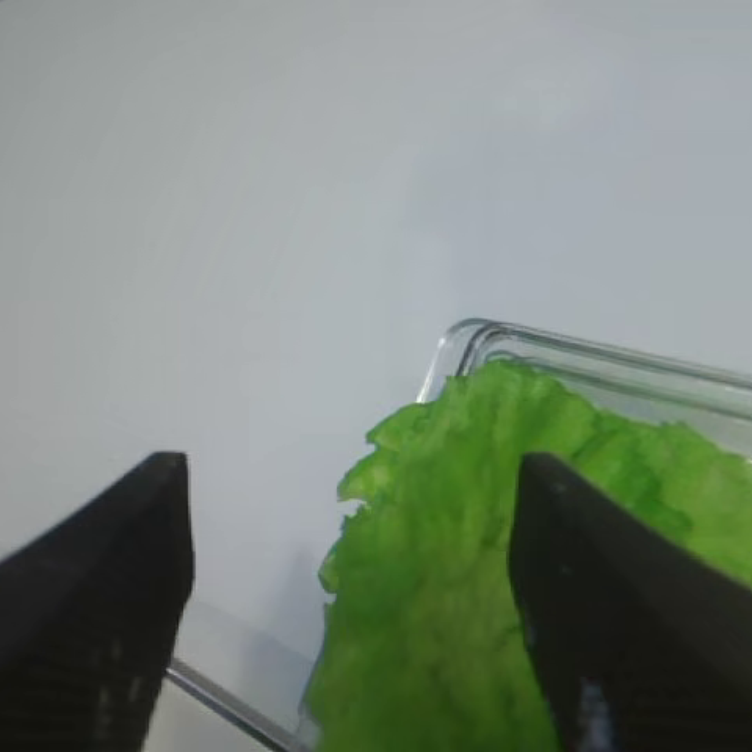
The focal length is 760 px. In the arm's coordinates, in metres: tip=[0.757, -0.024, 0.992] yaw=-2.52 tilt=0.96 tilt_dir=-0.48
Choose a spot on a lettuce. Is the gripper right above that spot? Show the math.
Lettuce: at (423, 669)
Spot straight below the gripper: (609, 611)
Gap right in the image ≈ -0.025 m
Gap up in the image ≈ -0.020 m
Image right, in the arm's axes = (cos(yaw), sin(yaw)) = (cos(-2.52), sin(-2.52)) = (-0.813, -0.582)
Image up, in the arm's axes = (-sin(yaw), cos(yaw)) = (0.582, -0.813)
Move = gap right × image right + gap up × image up = -0.025 × (-0.813, -0.582) + (-0.020) × (0.582, -0.813) = (0.009, 0.031) m
New position = tip + move = (0.757, -0.024) + (0.009, 0.031) = (0.766, 0.007) m
Distance to move = √(0.009² + 0.031²) = 0.032 m
Lined up (within 0.02 m)? 0.032 ≥ 0.02, so no
